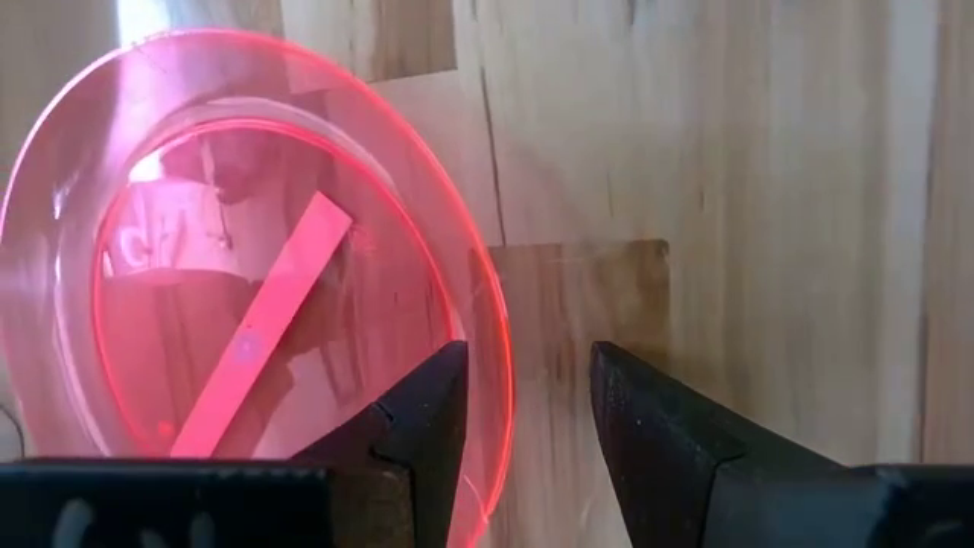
L/R of the pink plate at (250, 297) w.r.t. gripper: left
the pink plate at (250, 297) forward offset from the fingertips along the gripper's pointing direction (m): 0.033
